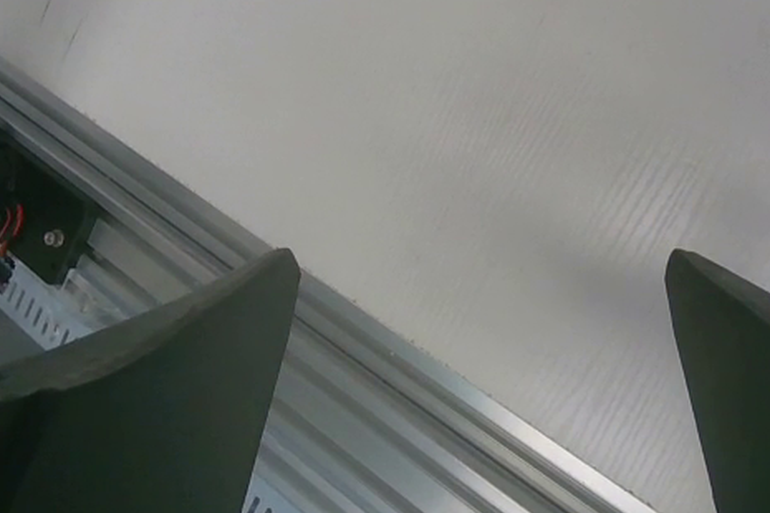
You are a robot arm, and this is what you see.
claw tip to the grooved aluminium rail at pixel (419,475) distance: 0.265 meters
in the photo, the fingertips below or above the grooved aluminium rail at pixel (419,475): above
